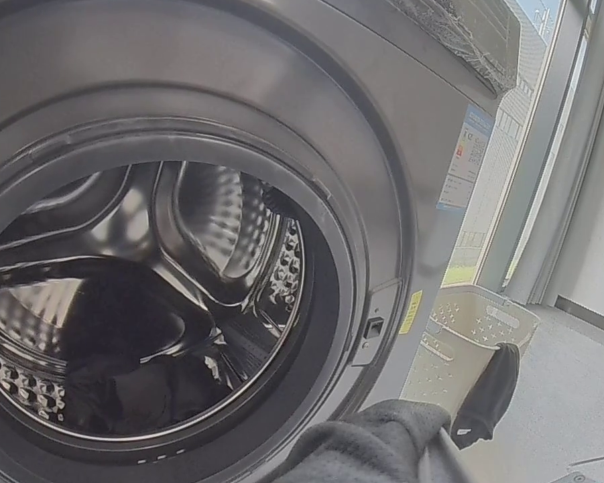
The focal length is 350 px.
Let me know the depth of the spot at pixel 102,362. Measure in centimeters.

Roughly 45.0 centimeters.

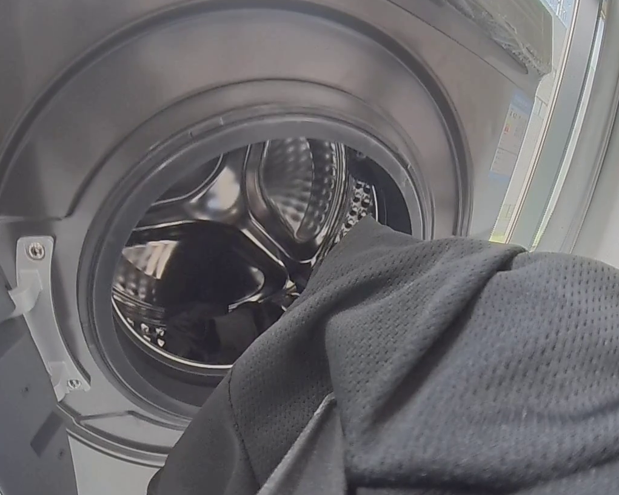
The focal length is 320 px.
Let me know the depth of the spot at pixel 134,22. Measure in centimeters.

Roughly 13.3 centimeters.

